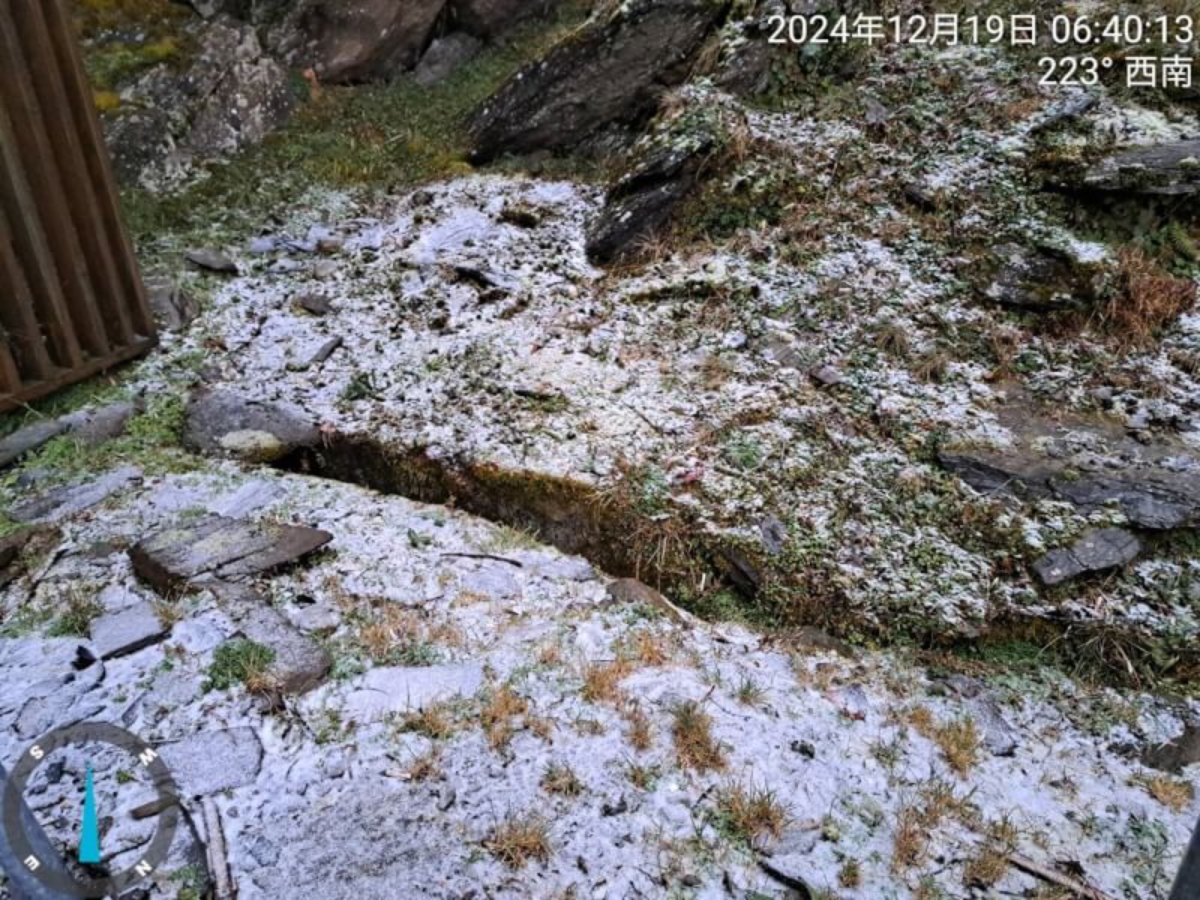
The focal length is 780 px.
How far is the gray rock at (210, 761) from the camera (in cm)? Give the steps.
Endpoints: (171, 772), (262, 745)
Physical span ≈ 33.3 cm
Span in the image = √((262 − 171)² + (772 − 745)²) = 95 px
Depth = focal length × physical span ÷ span in the image = 780 × 33.3 ÷ 95 = 273.4 cm
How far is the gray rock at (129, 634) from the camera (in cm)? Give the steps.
Endpoints: (88, 643), (166, 618)
Physical span ≈ 34.1 cm
Span in the image = √((166 − 88)² + (643 − 618)²) = 82 px
Depth = focal length × physical span ÷ span in the image = 780 × 34.1 ÷ 82 = 324.4 cm
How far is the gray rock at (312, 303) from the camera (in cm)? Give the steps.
Endpoints: (292, 301), (333, 310)
Physical span ≈ 32.2 cm
Span in the image = √((333 − 292)² + (310 − 301)²) = 42 px
Depth = focal length × physical span ÷ span in the image = 780 × 32.2 ÷ 42 = 598.0 cm
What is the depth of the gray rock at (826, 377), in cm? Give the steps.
Endpoints: (809, 377), (844, 377)
Physical span ≈ 22.1 cm
Span in the image = 844 − 809 = 35 px
Depth = focal length × physical span ÷ span in the image = 780 × 22.1 ÷ 35 = 492.5 cm
